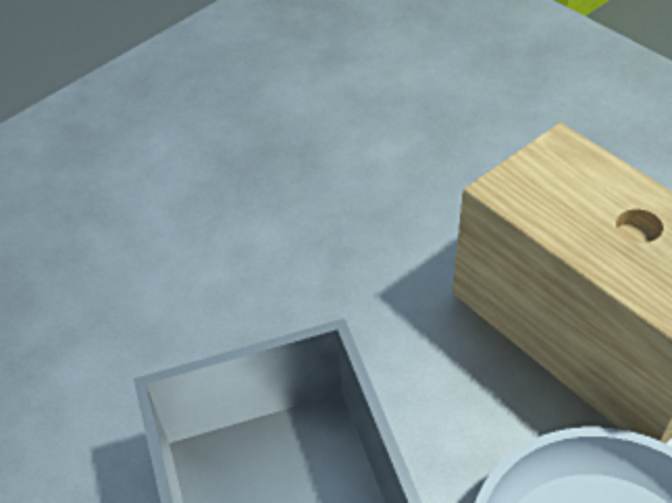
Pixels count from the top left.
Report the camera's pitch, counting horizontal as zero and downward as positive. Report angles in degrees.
50

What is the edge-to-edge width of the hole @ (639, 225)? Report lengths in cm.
1.6

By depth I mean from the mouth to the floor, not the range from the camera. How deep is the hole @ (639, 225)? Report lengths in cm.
0.8

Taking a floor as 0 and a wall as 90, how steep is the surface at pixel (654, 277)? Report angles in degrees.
0

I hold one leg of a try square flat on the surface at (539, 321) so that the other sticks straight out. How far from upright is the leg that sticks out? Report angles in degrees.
90

